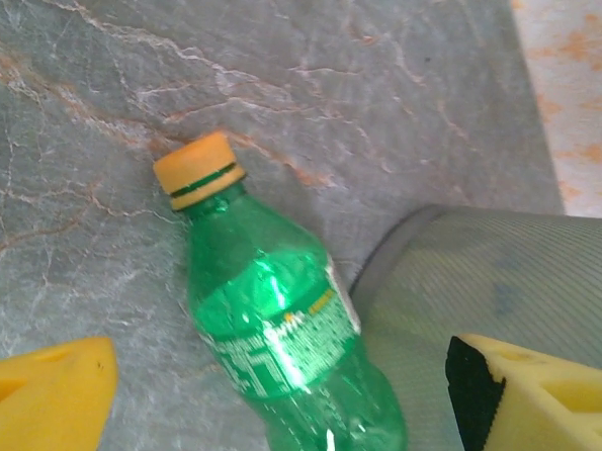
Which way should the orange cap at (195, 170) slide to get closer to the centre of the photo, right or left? right
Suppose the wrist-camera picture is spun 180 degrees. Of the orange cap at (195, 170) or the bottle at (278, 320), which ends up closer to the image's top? the bottle
